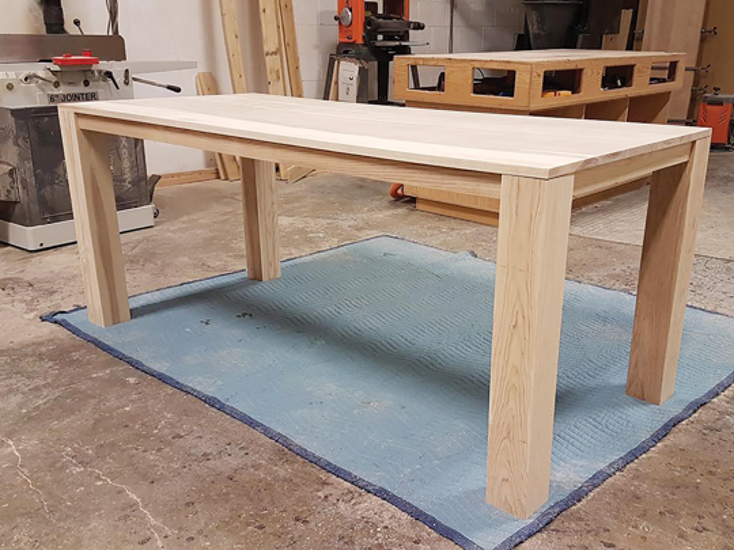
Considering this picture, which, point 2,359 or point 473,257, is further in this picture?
point 473,257

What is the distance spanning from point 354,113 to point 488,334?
2.66 feet

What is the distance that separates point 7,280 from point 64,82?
2.98ft

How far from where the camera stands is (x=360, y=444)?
1616mm

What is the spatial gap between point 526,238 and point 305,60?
4122 millimetres

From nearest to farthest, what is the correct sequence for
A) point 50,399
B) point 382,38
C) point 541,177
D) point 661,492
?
point 541,177, point 661,492, point 50,399, point 382,38

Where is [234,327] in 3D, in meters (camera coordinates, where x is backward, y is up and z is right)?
(-2.31, -0.17, -0.42)

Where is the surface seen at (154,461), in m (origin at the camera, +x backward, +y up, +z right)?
(-1.59, -0.41, -0.47)

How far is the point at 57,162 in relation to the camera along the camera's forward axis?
3.15 meters

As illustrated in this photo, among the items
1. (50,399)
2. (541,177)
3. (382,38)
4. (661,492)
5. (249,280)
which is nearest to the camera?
(541,177)

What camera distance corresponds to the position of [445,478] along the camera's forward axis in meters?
1.48

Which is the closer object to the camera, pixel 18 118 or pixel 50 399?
pixel 50 399

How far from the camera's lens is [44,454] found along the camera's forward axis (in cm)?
163

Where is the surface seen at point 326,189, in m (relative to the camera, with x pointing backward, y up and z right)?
(-4.41, 0.53, -0.25)

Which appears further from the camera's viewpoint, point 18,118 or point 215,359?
point 18,118

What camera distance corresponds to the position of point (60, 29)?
3.61 meters

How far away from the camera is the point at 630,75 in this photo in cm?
388

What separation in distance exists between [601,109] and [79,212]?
9.44ft

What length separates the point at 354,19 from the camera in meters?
4.68

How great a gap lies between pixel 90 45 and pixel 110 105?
1.51 metres

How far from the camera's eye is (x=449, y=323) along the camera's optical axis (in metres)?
2.31

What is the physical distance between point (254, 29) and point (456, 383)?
3567 mm

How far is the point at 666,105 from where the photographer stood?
4.21m
